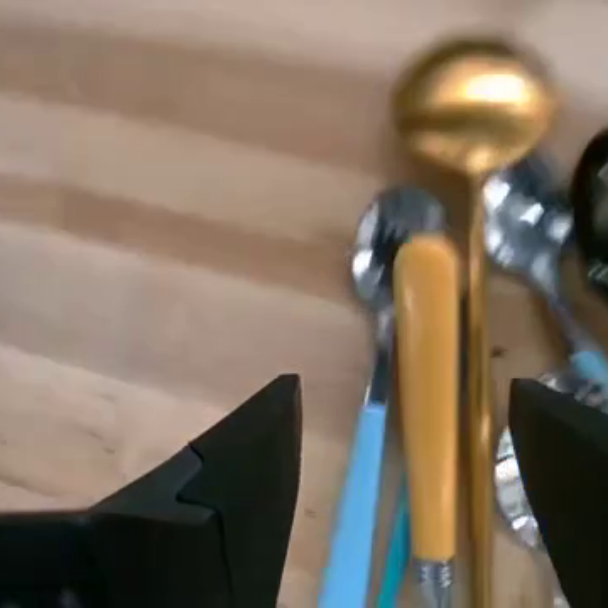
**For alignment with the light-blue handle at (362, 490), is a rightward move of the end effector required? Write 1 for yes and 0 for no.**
0

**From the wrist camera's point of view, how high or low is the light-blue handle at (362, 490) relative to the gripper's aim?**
Looks like 6.2 cm down.

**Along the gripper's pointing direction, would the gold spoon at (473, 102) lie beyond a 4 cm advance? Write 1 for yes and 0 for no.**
1

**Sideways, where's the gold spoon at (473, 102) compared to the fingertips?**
Best guess: 2.2 cm to the right.

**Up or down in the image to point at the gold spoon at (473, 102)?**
Shift up, then it points at the gold spoon at (473, 102).

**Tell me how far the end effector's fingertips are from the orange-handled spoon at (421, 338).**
It measures 5.8 cm.

